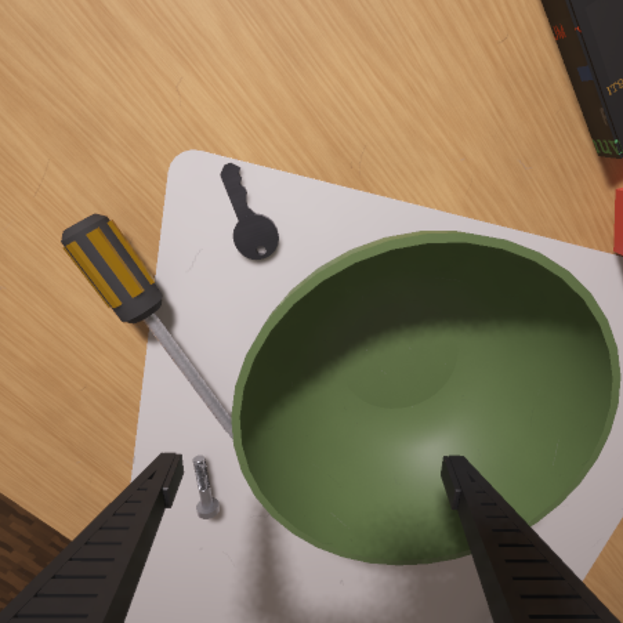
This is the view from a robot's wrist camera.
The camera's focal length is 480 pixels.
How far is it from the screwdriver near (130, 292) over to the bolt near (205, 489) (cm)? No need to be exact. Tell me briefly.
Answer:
Just about 11 cm.
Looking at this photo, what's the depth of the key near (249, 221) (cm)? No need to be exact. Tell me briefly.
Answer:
About 19 cm from the camera.
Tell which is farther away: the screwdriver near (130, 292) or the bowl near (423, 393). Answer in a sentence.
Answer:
That's the bowl.
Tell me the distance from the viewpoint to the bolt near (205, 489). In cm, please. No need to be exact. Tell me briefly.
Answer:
Depth: 24 cm.
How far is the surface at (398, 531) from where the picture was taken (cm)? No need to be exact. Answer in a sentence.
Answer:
It's roughly 21 cm from the lens.
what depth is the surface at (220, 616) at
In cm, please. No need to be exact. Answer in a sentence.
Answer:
The camera is 28 cm from the surface at (220, 616).
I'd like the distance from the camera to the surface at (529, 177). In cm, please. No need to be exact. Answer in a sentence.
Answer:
Its depth is about 19 cm.
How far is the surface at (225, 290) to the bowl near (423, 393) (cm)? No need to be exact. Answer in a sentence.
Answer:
That's roughly 10 cm.
